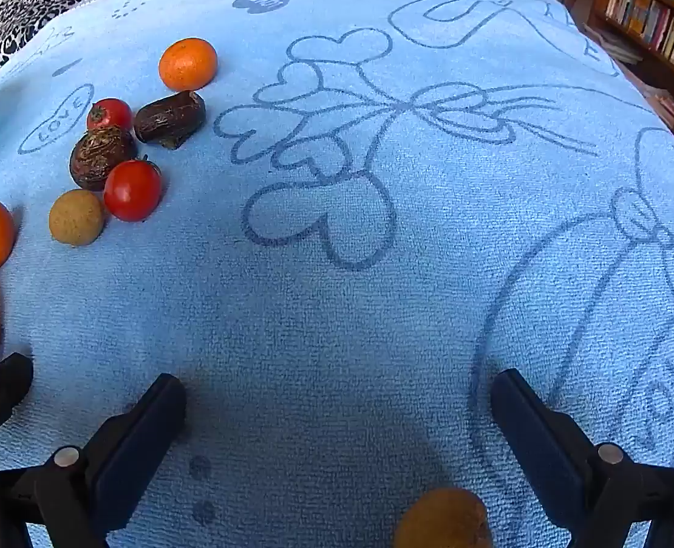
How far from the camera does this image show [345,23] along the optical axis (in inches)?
10.16

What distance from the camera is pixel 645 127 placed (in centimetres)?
19.3

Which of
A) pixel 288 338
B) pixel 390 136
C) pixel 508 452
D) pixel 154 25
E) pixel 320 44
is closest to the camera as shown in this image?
pixel 508 452

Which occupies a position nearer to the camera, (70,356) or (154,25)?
(70,356)

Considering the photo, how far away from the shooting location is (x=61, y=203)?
0.427ft

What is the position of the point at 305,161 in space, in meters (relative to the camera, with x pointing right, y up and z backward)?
(-0.015, 0.051, -0.166)

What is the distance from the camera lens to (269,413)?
0.106m

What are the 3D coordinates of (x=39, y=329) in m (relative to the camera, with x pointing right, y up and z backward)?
(-0.125, -0.024, -0.120)

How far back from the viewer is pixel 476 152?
6.65 inches

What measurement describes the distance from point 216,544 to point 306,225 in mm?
116

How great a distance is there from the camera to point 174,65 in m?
0.196

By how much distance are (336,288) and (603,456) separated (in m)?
0.098

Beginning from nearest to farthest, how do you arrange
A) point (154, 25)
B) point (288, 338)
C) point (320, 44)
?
point (288, 338), point (320, 44), point (154, 25)

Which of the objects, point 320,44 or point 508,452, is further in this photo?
point 320,44

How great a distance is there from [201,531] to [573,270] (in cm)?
16.1

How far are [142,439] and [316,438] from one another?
4.9 centimetres

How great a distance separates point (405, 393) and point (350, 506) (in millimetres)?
38

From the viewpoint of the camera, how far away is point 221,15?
293 millimetres

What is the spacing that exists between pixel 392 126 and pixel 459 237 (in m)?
0.075

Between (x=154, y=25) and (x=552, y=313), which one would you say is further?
(x=154, y=25)

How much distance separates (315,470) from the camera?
0.315ft

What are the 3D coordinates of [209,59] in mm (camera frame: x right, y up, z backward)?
(-82, 137, -202)

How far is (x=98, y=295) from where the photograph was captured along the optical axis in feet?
0.424
